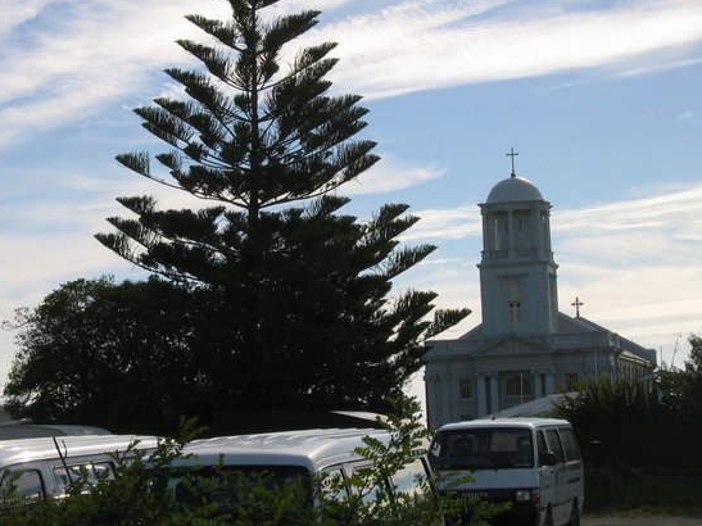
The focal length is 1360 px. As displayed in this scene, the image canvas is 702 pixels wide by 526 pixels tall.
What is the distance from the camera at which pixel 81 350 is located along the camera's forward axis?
40.5m

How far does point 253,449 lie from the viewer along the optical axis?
304 inches

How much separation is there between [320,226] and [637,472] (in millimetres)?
11476

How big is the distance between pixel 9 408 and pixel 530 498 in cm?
3000

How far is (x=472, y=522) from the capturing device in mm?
5638

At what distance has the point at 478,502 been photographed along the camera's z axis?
5.82 metres

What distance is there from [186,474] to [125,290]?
32.6m

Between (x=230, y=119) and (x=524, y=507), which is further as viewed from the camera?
(x=230, y=119)

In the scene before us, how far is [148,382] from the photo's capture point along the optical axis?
125 ft

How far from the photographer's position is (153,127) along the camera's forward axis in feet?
115

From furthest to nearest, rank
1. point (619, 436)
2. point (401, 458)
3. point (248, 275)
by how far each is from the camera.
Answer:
point (248, 275), point (619, 436), point (401, 458)

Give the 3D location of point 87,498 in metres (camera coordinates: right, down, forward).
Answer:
(-1.05, 0.94, 5.45)

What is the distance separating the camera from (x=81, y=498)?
546 cm

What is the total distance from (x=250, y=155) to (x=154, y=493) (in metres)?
30.6

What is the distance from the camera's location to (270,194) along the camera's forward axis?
35.8 meters

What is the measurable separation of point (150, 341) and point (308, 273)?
601 cm

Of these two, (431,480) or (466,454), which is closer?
(431,480)

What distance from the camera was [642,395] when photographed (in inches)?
1108

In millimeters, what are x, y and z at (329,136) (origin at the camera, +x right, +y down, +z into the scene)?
(-572, -3314, 35516)

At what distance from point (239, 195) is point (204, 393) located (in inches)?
212

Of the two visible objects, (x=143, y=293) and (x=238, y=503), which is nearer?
(x=238, y=503)

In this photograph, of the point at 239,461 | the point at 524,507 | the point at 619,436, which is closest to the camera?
the point at 239,461

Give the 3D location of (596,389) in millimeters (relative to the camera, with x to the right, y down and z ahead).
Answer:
(5099, 2629, 28262)
